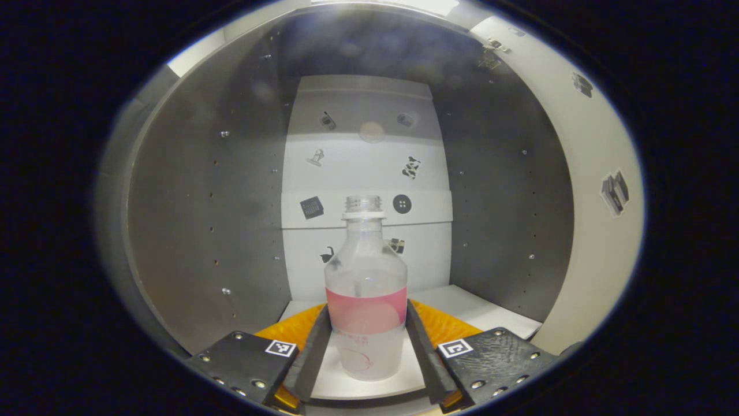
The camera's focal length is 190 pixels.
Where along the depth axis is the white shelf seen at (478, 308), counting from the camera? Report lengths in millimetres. 235 millimetres
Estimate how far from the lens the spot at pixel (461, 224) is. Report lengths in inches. 13.9 inches
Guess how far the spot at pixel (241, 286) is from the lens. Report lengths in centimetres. 14.8 centimetres
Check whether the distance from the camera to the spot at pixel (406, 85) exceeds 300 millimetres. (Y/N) Y
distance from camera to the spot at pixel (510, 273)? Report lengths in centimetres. 21.2 centimetres
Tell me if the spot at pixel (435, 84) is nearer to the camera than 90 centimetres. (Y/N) Y
